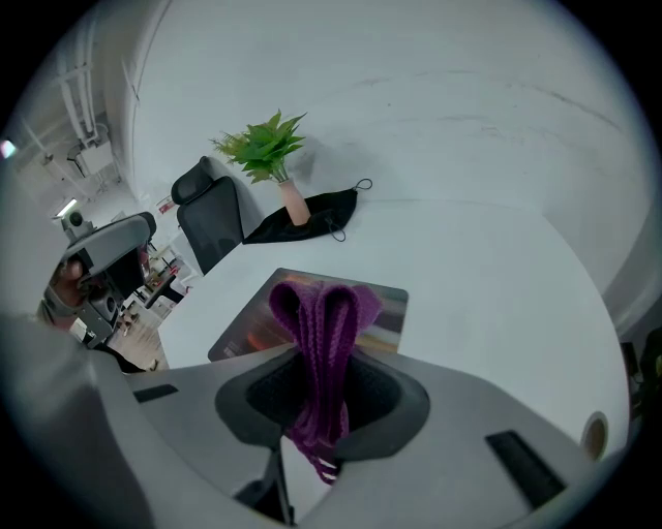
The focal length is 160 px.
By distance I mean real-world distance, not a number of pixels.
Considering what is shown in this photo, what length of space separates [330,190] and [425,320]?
17.98 inches

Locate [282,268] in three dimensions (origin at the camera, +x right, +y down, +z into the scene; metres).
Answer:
(-0.094, 0.004, 0.307)

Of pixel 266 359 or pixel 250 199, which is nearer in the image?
pixel 266 359

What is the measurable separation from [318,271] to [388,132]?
37.0 cm

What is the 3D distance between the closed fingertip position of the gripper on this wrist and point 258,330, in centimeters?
14.7

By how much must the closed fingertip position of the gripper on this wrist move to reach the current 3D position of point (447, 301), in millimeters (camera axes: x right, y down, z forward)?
(152, -10, 57)

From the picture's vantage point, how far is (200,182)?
58.2 centimetres

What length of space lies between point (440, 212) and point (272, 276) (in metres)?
0.400

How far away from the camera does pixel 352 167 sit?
40.1 cm

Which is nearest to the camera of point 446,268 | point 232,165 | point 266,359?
point 266,359

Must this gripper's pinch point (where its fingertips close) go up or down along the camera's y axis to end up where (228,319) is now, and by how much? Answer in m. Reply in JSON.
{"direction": "down", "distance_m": 0.042}

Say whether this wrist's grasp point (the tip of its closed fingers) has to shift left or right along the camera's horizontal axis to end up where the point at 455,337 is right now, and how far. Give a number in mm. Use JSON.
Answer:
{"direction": "right", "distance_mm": 141}

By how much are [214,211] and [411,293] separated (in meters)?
0.890

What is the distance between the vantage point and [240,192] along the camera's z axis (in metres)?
0.647

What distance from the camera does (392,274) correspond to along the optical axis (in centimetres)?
22.2

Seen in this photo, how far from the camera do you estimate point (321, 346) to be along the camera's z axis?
0.081 meters

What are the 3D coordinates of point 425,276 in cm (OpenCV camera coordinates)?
(13.5, 1.5, 20.1)

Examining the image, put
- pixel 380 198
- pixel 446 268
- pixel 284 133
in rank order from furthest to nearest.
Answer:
pixel 380 198 > pixel 284 133 > pixel 446 268

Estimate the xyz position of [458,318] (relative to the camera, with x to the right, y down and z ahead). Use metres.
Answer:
(0.147, 0.060, 0.144)

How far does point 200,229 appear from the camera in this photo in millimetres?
726

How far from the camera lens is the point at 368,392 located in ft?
0.227

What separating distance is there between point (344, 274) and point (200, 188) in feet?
2.842

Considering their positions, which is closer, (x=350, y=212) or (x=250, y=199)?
(x=350, y=212)

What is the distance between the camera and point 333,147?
1.238 ft

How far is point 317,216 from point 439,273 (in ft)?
0.926

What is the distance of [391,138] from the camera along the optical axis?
0.305 meters

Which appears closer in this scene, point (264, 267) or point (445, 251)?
point (445, 251)
